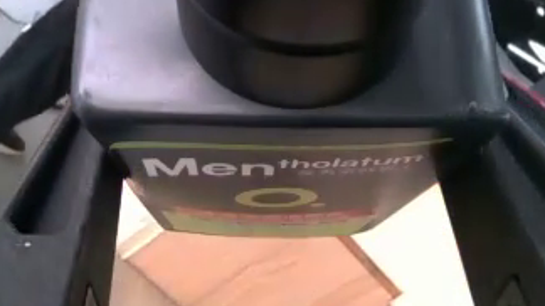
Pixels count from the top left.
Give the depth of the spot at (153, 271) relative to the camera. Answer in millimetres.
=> ~744 millimetres.
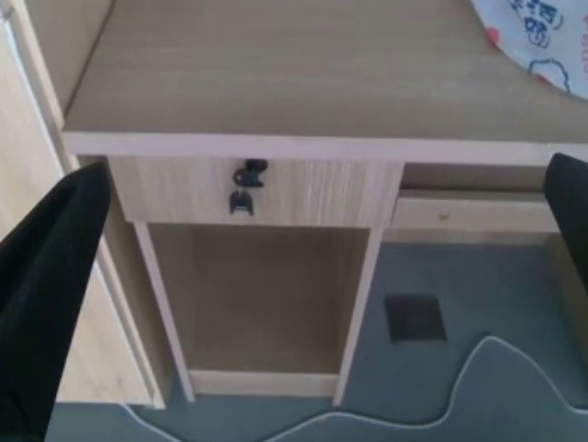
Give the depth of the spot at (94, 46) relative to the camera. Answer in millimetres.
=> ~561 millimetres.
